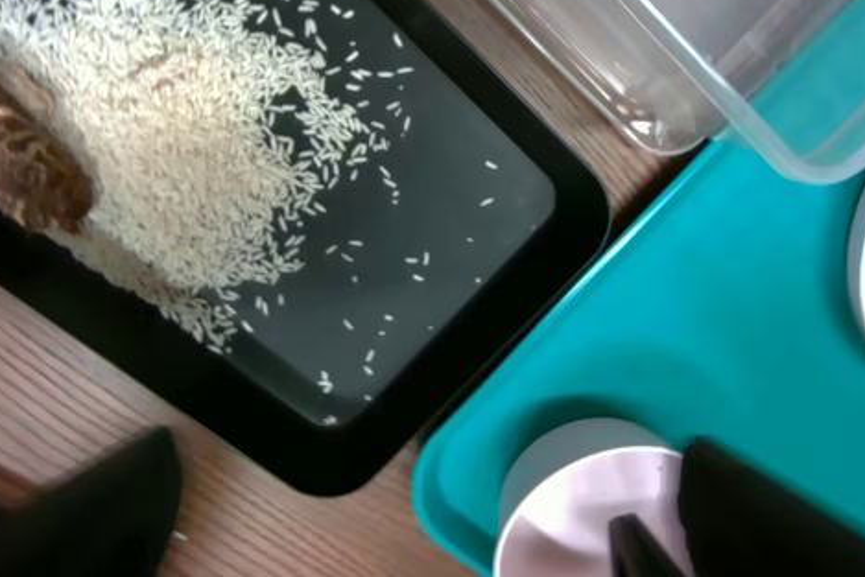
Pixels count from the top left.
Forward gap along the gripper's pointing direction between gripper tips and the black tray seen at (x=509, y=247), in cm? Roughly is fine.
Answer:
18
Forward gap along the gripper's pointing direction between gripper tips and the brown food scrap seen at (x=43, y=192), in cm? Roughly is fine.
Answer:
15
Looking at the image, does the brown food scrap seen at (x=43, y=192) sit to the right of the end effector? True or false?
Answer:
false
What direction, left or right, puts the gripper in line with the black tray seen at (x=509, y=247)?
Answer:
right
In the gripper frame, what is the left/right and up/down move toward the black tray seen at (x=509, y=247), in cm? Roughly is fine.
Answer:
right: 4, down: 5
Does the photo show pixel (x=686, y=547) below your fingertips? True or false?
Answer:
true
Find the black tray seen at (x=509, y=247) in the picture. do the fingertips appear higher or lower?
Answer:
lower
